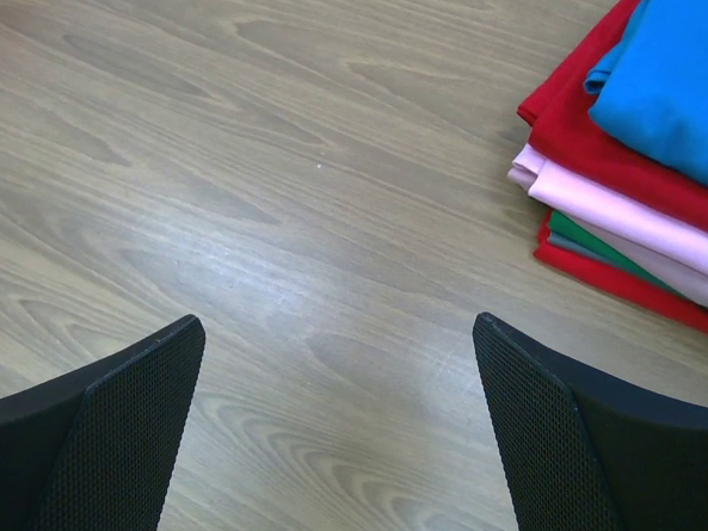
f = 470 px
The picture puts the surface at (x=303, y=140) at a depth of three hundred sixty-five millimetres.
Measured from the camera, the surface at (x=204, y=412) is three hundred seventeen millimetres away.
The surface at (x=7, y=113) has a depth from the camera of three hundred ninety-four millimetres.
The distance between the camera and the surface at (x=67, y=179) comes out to three hundred seventy-two millimetres.
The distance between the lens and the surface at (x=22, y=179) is three hundred seventy-five millimetres.
